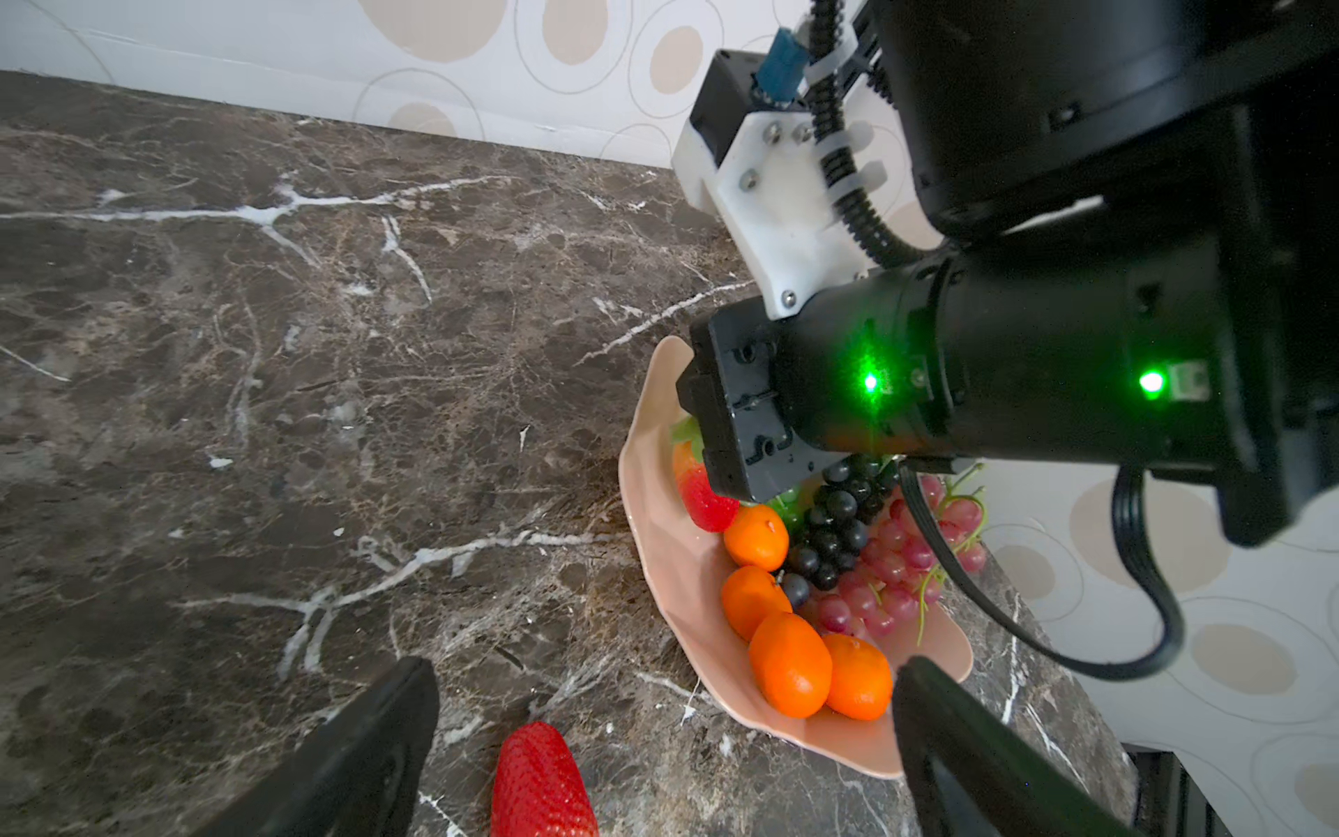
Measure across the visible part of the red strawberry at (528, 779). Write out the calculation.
Physical size ≈ 3.5 cm
Endpoints: (496, 779), (581, 779)
Size in pixels = 581 − 496 = 85 px
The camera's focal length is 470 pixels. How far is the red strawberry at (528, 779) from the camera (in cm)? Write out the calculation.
Depth = focal length × physical size ÷ size in pixels = 470 × 3.5 ÷ 85 = 19.4 cm
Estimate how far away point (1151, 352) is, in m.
0.085
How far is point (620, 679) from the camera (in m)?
0.245
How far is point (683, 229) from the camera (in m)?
0.494
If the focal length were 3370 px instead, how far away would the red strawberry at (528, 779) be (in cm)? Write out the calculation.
Depth = focal length × physical size ÷ size in pixels = 3370 × 3.5 ÷ 85 = 138.8 cm
